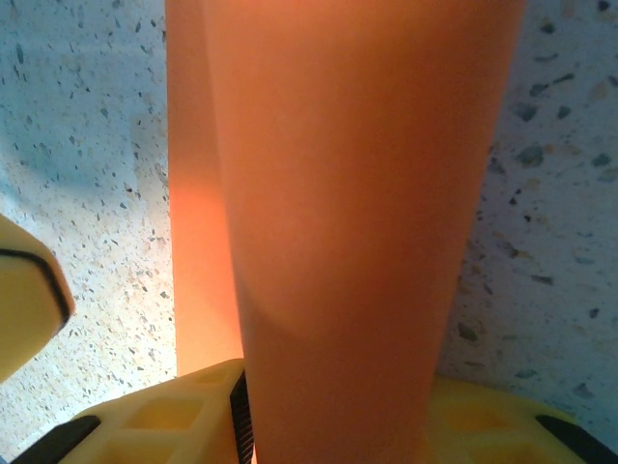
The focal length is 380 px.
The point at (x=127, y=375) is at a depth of 14.7 centimetres.
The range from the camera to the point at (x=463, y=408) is 6.8 centimetres.
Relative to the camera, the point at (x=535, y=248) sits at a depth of 6.4 centimetres.
